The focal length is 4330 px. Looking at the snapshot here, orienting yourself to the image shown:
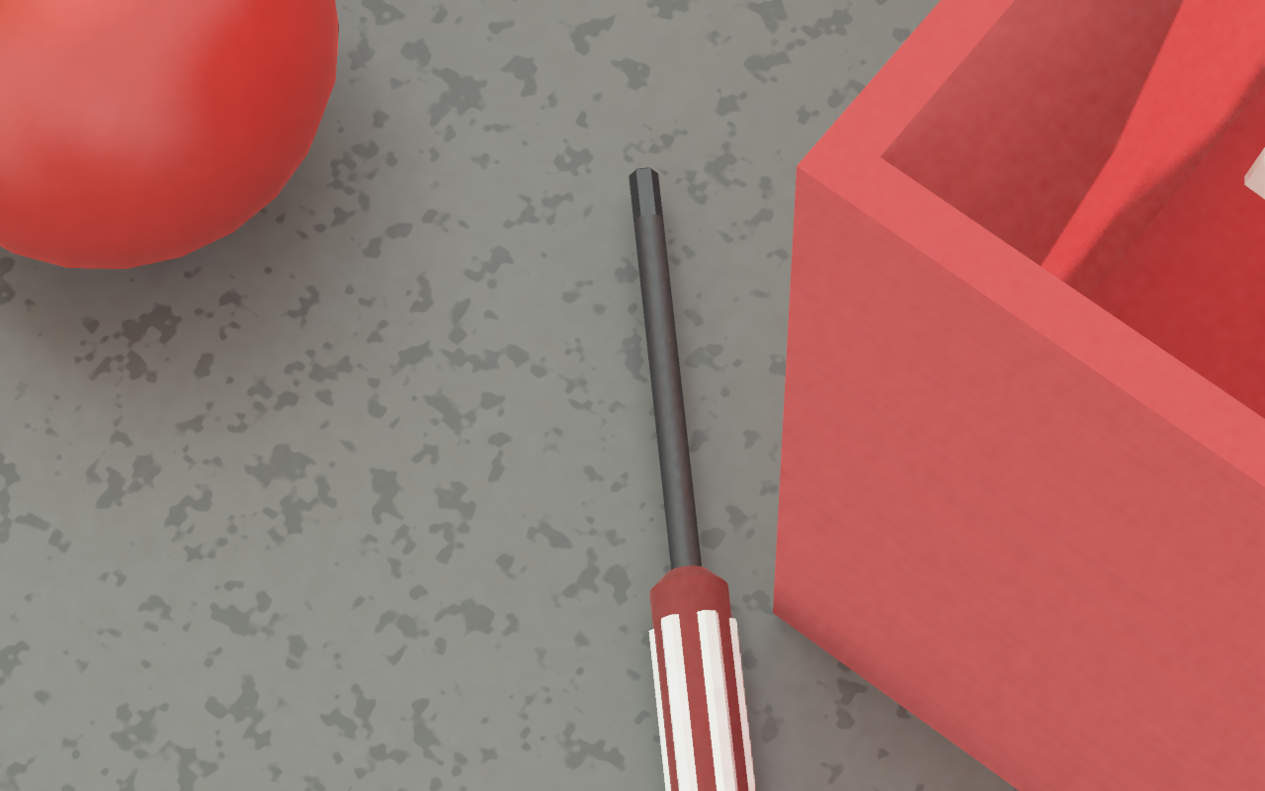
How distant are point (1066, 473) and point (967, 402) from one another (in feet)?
0.060

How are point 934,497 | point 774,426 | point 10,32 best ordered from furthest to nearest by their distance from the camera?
point 774,426
point 10,32
point 934,497

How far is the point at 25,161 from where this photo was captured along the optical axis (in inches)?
29.29

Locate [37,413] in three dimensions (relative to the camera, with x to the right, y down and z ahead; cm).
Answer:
(-10.8, 0.3, 78.8)

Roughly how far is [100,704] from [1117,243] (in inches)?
7.89

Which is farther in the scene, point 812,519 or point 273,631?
point 273,631

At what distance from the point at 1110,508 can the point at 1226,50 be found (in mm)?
156

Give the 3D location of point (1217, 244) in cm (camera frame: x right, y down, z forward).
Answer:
(10.7, -2.8, 79.7)

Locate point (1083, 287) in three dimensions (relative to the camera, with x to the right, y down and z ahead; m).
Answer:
(0.082, -0.020, 0.783)

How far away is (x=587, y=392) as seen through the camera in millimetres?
789

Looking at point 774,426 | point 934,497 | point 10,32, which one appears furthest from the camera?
point 774,426

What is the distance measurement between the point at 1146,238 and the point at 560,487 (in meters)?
0.118

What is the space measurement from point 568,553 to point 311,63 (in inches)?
3.87

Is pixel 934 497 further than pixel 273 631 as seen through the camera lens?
No

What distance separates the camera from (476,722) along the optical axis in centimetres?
76.2

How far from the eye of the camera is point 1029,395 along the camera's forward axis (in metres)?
0.623

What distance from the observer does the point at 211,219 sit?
0.763 meters

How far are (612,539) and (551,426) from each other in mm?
25

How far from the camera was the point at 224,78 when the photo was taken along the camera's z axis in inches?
29.30

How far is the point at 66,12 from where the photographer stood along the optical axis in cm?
73.6

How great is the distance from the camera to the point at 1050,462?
0.637 m

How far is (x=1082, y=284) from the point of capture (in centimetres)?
78.1
